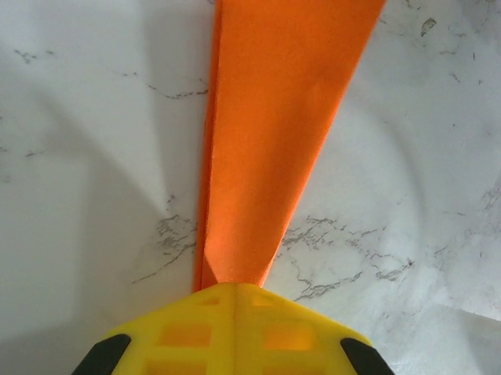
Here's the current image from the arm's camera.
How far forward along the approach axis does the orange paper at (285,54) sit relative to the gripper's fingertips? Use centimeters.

3.6

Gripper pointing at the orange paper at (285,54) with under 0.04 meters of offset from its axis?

no

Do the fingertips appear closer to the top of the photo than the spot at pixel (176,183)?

no

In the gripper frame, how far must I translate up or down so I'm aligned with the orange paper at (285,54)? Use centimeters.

6.3 up

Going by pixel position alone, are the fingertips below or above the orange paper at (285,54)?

below

